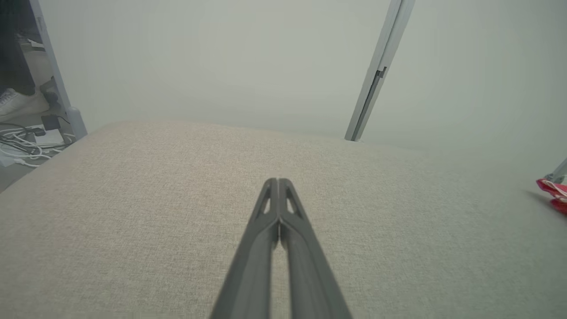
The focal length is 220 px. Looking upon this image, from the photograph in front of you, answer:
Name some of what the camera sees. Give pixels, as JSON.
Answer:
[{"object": "garment", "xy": [554, 192]}]

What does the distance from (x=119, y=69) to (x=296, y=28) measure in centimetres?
56.7

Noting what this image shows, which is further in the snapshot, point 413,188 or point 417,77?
point 417,77

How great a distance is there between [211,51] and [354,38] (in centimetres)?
43.7

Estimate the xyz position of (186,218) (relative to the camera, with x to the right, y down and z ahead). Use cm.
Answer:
(-11.2, 5.7, 24.2)

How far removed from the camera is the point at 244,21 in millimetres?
612

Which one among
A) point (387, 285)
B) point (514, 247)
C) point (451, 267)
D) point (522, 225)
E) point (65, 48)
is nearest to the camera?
point (387, 285)

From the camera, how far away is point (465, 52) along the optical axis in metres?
0.684

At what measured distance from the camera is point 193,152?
0.356 m

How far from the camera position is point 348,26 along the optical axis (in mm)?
631

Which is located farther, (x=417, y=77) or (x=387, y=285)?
(x=417, y=77)

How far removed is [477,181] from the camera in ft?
1.408

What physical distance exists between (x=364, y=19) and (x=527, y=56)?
23.50 inches

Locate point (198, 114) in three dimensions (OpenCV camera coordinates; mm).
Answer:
(-308, -188, 761)

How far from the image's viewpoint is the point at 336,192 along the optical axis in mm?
318

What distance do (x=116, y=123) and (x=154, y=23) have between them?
0.357 meters

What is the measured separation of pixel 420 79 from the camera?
0.730 m

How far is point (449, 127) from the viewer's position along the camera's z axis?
835mm
